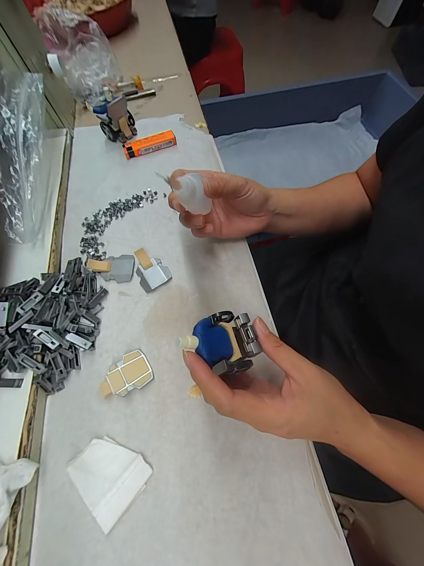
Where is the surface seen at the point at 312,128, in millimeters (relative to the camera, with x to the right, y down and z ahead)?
(322, -494, 692)

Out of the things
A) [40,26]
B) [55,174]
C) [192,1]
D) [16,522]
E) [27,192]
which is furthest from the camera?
[192,1]

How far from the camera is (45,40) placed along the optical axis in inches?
12.81

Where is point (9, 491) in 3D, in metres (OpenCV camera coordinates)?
(-0.148, 0.152, 0.158)

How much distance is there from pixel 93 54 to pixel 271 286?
1.572ft

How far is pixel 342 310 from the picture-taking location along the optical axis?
27.6cm

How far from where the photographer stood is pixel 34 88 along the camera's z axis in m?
0.258

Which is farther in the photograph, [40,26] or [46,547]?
[40,26]

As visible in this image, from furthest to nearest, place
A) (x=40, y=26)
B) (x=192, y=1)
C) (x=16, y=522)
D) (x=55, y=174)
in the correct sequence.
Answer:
(x=192, y=1), (x=40, y=26), (x=55, y=174), (x=16, y=522)

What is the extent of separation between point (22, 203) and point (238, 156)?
61.2cm

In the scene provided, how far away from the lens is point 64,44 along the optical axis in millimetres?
346

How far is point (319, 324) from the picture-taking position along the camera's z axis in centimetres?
29.3

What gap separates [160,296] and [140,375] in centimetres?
8.2

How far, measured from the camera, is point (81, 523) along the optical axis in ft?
0.551

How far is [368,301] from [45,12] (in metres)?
0.586

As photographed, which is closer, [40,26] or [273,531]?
[273,531]

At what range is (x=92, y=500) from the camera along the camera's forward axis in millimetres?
171

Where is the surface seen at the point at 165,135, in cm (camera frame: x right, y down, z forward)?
(-6.9, -22.0, 32.2)

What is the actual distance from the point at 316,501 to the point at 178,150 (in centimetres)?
42.5

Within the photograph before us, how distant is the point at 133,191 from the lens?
0.983ft

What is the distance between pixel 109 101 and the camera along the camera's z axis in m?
0.294

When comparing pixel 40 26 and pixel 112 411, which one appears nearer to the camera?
pixel 112 411

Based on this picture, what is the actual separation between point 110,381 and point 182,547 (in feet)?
0.440
